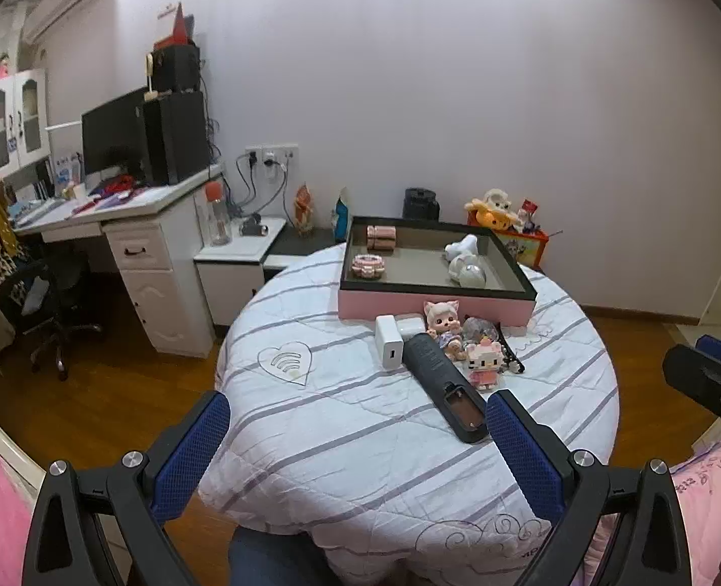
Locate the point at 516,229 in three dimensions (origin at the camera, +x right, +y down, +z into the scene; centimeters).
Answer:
(65.6, -27.2, 117.3)

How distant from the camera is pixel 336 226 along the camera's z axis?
1285 millimetres

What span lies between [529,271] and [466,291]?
10.21 inches

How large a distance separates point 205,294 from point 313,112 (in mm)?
905

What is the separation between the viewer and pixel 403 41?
0.94m

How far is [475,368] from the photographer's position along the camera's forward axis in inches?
12.84

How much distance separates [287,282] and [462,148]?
3.540 ft

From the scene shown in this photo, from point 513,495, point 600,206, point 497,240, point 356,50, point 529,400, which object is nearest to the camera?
point 513,495

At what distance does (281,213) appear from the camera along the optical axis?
1.41m

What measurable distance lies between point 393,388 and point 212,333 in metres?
1.23

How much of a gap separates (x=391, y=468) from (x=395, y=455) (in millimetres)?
14

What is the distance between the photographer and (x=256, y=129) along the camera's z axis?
1.19 meters

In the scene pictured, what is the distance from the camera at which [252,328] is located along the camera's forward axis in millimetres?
395

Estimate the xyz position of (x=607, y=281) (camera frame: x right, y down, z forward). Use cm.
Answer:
(152.5, -8.4, 147.2)

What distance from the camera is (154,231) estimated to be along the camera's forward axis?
880 millimetres

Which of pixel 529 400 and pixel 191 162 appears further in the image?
pixel 191 162

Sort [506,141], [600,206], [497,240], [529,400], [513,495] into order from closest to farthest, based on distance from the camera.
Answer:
1. [513,495]
2. [529,400]
3. [497,240]
4. [506,141]
5. [600,206]

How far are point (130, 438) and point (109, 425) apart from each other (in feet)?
0.48

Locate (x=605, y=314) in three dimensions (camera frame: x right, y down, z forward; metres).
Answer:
(1.638, 0.127, 1.598)

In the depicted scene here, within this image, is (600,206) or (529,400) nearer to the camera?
(529,400)

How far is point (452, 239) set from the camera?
0.59 m

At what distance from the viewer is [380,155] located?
123.6 cm
